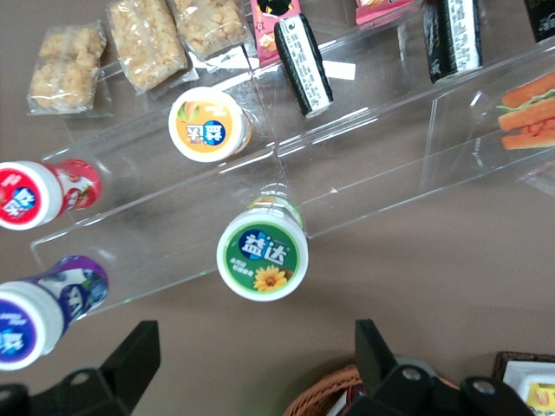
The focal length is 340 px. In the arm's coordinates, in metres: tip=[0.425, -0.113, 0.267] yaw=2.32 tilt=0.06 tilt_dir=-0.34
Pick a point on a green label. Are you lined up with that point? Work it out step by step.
Green label: at (261, 251)
Going straight down, the gripper lands at: (269, 285)
Offset right in the picture ≈ -0.004 m
Offset up in the picture ≈ 0.022 m
Picture right, in the arm's axes = (cos(yaw), sin(yaw)) = (cos(2.32), sin(2.32)) = (-0.681, 0.732)
Picture up, in the arm's axes = (-sin(yaw), cos(yaw)) = (-0.732, -0.681)
Move = offset right × picture right + offset up × picture up = -0.004 × (-0.681, 0.732) + 0.022 × (-0.732, -0.681) = (-0.013, -0.018) m
Target = tip + move = (0.425, -0.113) + (-0.013, -0.018) = (0.412, -0.131) m
Length of the move = √((-0.013)² + (-0.018)²) = 0.022 m
Lined up (within 0.02 m)? 0.022 ≥ 0.02, so no
